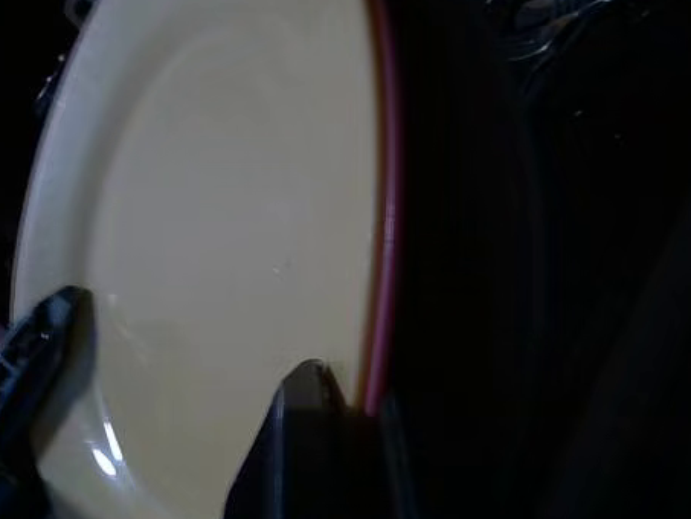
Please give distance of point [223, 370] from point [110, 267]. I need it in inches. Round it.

3 inches

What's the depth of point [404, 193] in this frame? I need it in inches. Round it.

4 inches

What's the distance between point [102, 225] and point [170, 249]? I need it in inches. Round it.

2 inches

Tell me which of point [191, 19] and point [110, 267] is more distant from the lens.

point [110, 267]

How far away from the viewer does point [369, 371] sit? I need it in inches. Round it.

3 inches

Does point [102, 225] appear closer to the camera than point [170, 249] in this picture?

nope

